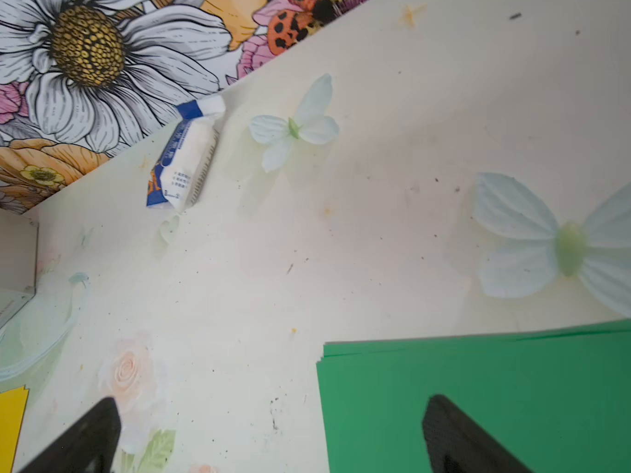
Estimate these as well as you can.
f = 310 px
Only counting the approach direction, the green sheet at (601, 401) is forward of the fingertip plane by 4.6 centimeters.
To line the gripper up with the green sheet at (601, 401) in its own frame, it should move 17.1 centimeters right and 5.7 centimeters down.
